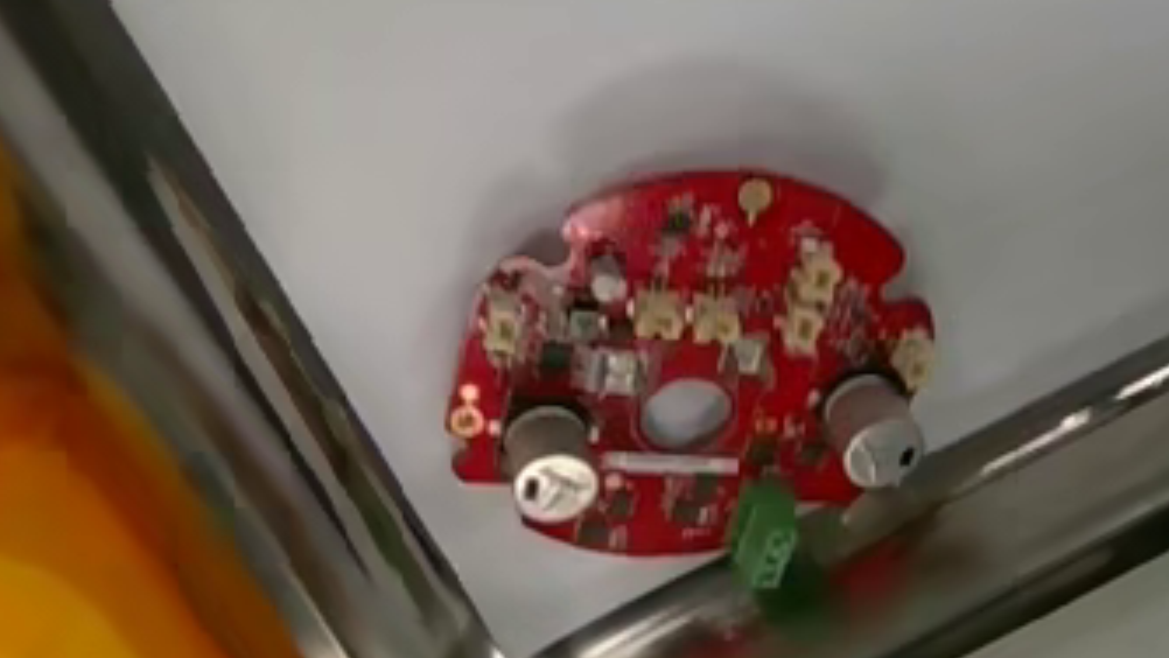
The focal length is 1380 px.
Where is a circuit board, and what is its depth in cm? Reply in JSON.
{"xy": [687, 358], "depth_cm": 26.0}
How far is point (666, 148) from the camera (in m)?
0.255
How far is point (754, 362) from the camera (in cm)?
26.1
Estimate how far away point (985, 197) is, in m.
0.274
